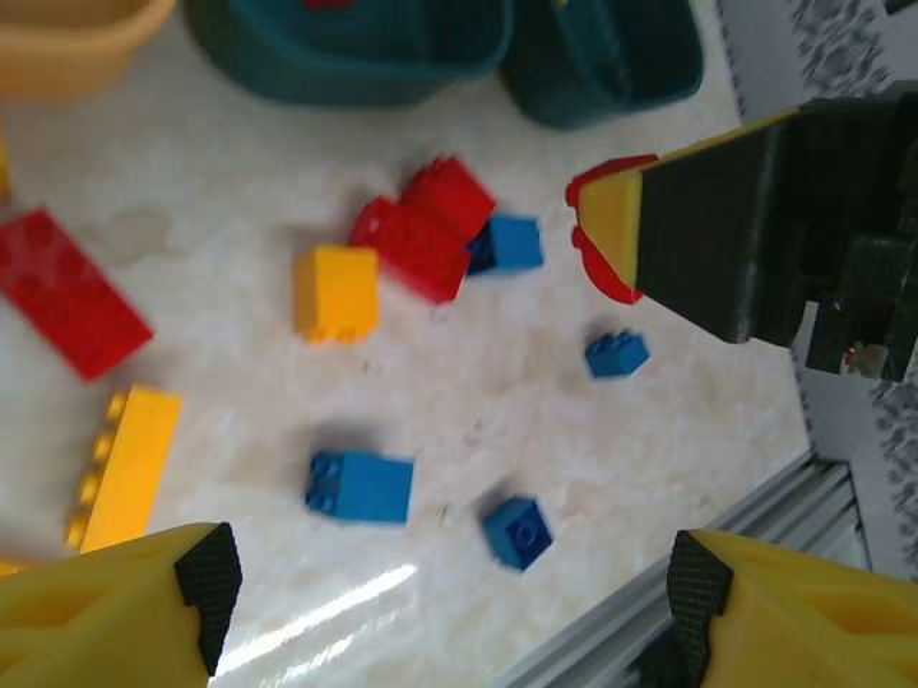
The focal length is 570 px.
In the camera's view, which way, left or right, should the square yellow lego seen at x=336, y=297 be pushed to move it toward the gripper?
right

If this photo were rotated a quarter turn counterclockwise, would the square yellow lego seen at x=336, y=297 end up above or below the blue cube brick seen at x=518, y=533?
below

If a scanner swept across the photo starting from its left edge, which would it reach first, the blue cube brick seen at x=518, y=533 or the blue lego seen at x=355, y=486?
the blue lego

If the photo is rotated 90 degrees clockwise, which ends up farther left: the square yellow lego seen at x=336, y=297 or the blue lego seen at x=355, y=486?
the blue lego

